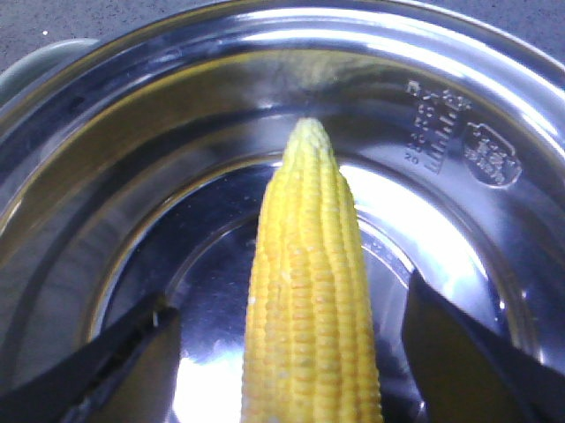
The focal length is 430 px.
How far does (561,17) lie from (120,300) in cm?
38.7

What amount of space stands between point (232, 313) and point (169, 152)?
0.271 feet

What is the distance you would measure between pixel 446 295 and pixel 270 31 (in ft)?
0.466

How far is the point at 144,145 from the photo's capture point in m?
0.199

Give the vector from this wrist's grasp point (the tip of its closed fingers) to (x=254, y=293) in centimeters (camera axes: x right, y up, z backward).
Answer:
(-1.1, 0.2, -2.3)

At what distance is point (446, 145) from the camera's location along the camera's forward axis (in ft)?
0.620

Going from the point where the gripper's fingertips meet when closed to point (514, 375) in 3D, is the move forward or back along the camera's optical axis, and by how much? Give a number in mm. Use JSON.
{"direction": "back", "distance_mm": 45}

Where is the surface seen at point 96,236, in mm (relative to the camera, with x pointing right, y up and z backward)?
(-82, -16, -197)

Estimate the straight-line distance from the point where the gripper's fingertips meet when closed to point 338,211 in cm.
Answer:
4.4

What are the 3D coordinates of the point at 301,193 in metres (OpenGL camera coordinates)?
(0.007, 0.003, -0.148)

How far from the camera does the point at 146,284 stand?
0.697ft

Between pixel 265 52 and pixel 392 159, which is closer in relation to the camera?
pixel 265 52

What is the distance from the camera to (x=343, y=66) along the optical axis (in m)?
0.185

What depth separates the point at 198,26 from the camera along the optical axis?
18.3cm

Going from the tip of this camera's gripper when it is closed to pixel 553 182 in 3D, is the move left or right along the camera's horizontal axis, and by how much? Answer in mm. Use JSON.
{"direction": "right", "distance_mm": 91}

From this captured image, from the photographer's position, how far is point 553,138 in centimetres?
14.7

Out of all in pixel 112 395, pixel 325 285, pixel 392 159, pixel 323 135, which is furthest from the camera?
pixel 392 159

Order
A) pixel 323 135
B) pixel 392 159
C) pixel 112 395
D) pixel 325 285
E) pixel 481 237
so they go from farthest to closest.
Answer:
1. pixel 392 159
2. pixel 481 237
3. pixel 323 135
4. pixel 325 285
5. pixel 112 395

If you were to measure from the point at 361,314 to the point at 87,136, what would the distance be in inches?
5.03

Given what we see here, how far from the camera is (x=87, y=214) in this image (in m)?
0.190

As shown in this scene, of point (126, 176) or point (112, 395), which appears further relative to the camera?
point (126, 176)

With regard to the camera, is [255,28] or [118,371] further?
[255,28]

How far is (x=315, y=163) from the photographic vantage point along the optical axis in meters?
0.156

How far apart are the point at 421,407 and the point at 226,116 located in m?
0.158

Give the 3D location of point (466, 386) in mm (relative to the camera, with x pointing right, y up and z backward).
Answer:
(34, -34, -80)

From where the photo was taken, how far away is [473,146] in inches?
7.01
